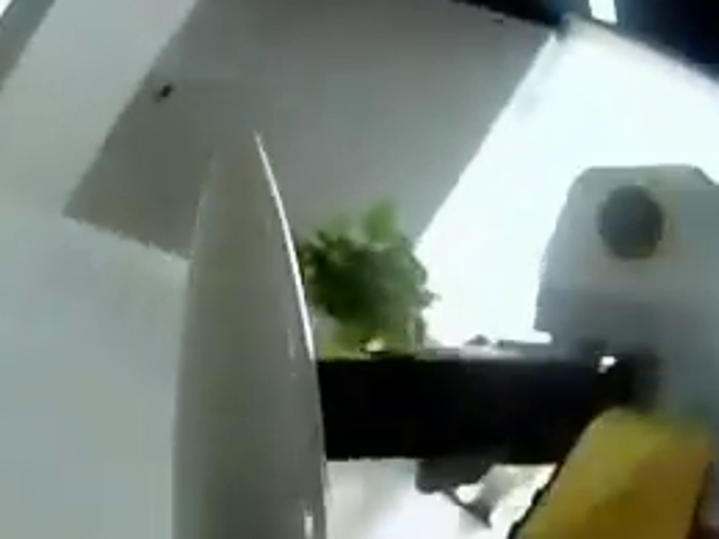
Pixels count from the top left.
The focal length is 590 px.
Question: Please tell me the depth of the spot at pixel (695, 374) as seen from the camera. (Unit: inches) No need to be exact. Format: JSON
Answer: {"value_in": 6}

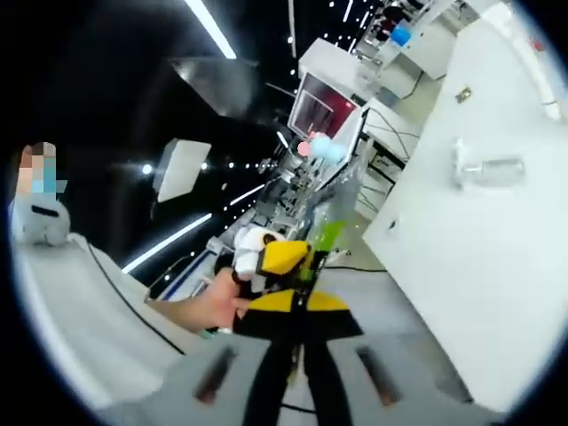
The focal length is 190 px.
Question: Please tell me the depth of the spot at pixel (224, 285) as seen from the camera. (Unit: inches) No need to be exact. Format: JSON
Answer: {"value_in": 9}

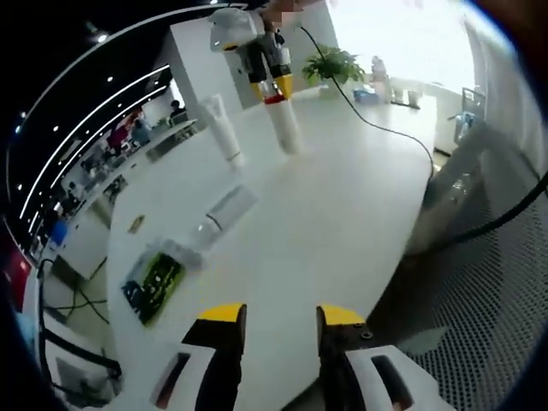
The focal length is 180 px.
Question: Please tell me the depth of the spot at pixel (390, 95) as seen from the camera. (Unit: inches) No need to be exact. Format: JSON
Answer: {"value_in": 26}

